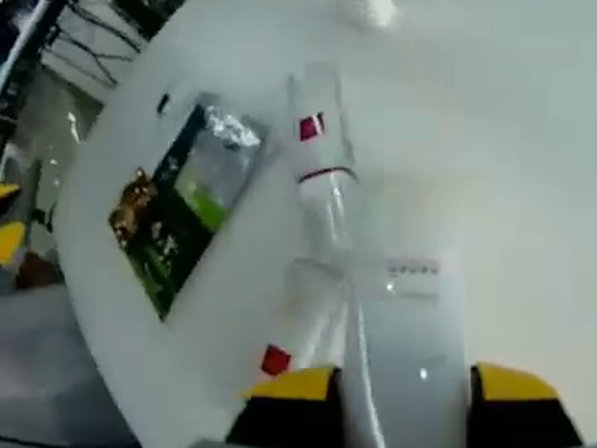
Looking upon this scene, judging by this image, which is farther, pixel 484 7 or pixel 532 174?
pixel 484 7

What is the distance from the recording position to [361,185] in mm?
190

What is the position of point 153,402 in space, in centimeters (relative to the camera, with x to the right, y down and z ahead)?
(-12.5, 13.6, 23.5)

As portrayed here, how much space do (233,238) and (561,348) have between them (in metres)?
0.197

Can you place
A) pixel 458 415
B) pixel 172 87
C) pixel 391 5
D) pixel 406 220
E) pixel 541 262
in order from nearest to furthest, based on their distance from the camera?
pixel 458 415, pixel 541 262, pixel 406 220, pixel 391 5, pixel 172 87

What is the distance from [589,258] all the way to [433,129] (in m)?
0.110

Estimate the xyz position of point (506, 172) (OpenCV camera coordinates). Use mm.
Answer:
(104, -27, 152)

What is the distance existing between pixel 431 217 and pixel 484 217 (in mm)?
27

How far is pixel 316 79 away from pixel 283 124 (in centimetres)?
4.0

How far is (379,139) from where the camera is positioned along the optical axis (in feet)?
0.631

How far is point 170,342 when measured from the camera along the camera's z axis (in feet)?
0.773

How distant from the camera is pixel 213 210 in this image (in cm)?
23.6

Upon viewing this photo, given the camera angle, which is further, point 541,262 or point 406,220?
point 406,220

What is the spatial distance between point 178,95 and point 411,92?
23.1 cm

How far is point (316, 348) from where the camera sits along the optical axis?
153 mm

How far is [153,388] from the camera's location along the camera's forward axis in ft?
0.778

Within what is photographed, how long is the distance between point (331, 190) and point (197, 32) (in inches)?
12.06

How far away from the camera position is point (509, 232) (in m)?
0.145

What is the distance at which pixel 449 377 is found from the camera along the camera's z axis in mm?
85

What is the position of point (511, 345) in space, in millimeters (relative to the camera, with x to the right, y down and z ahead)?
(94, 58, 132)

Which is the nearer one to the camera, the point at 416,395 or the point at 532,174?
the point at 416,395

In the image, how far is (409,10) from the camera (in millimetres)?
212

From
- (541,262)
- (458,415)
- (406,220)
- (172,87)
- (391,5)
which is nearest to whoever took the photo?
(458,415)
